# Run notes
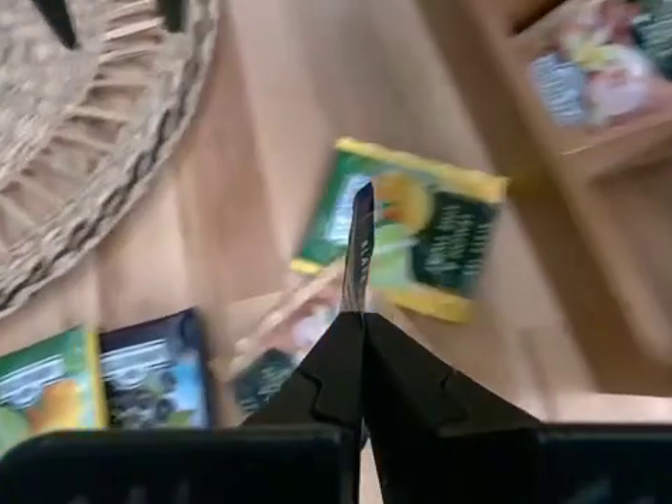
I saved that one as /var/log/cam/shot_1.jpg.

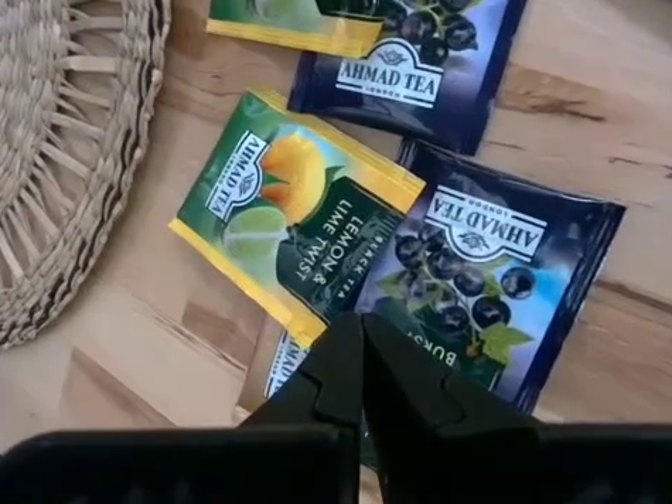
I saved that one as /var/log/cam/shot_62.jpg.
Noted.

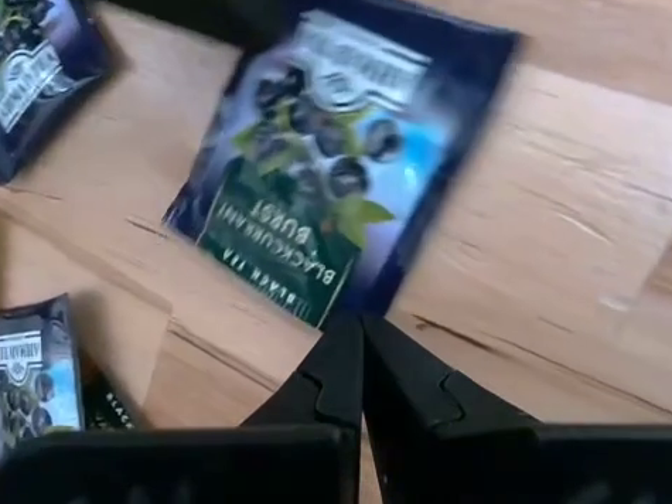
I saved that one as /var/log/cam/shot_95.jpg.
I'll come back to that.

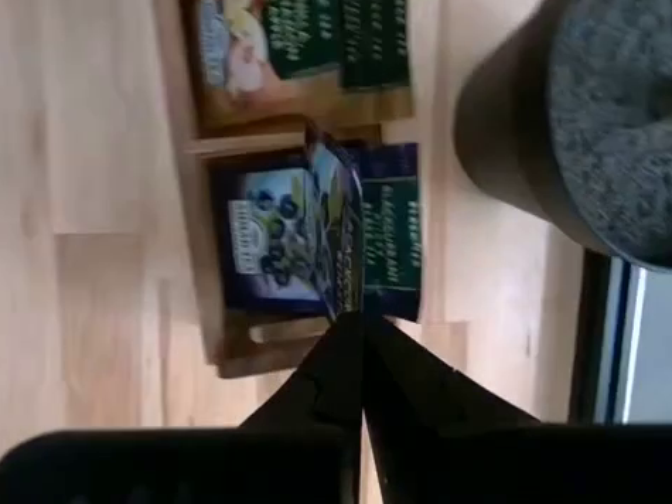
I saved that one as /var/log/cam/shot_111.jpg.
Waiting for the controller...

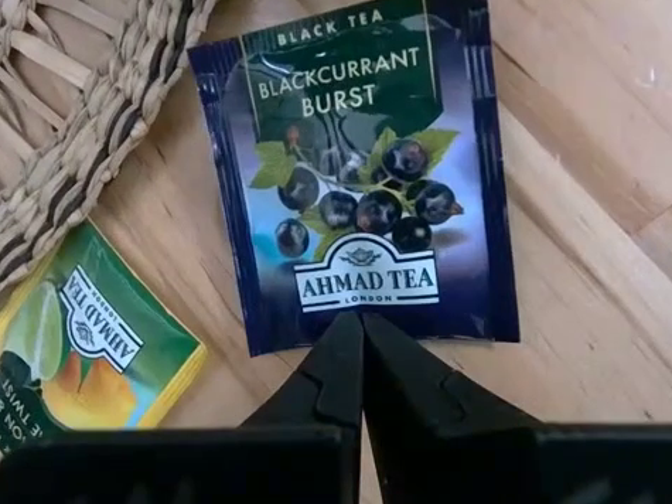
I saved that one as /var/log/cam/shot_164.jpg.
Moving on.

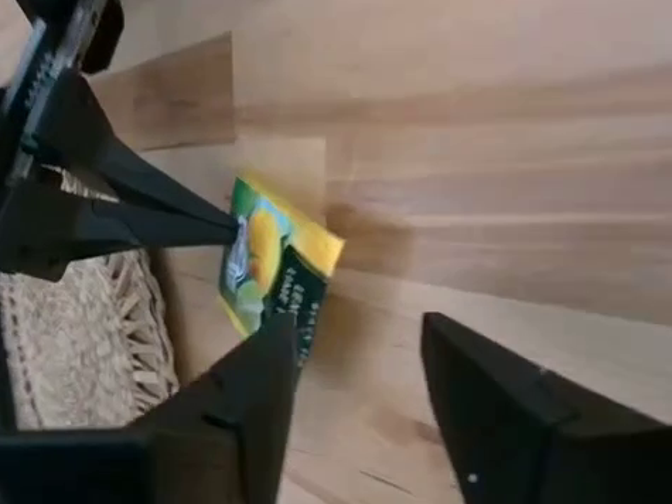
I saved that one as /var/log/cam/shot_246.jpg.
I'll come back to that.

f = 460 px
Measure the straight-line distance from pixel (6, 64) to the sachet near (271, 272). Approx. 372 mm.
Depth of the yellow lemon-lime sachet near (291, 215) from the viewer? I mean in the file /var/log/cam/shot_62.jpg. Approx. 153 mm.
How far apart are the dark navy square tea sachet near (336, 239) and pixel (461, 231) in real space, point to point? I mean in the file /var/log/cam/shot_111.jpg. Approx. 136 mm.
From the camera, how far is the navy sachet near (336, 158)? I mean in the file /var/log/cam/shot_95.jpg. Approx. 100 mm.
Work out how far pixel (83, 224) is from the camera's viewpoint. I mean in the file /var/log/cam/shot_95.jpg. Approx. 126 mm.
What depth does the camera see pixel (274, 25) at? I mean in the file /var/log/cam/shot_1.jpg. Approx. 239 mm.
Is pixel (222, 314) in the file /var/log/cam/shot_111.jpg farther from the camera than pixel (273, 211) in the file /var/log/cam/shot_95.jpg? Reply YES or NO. YES.
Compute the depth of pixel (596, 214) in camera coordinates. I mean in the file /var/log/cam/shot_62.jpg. Approx. 122 mm.
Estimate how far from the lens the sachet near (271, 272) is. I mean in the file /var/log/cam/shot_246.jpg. Approx. 173 mm.
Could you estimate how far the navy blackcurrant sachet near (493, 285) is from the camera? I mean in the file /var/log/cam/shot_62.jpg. Approx. 130 mm.
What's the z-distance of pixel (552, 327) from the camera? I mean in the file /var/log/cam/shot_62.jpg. Approx. 126 mm.
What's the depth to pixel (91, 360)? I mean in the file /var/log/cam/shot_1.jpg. Approx. 190 mm.
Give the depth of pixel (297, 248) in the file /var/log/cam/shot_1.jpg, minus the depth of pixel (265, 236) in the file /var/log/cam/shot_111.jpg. 31 mm.
